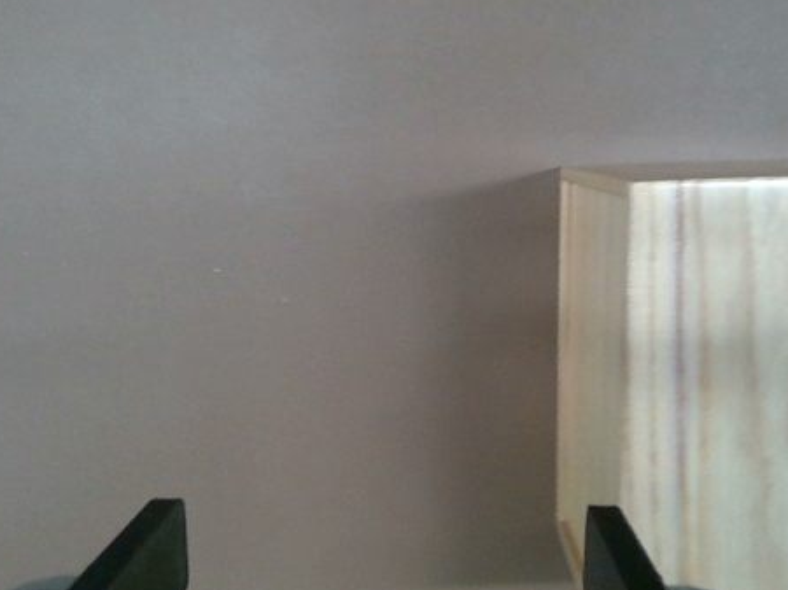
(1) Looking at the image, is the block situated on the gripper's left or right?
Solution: right
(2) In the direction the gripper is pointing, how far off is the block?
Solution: roughly 0.241 m
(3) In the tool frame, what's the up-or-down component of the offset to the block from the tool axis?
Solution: up: 0.020 m
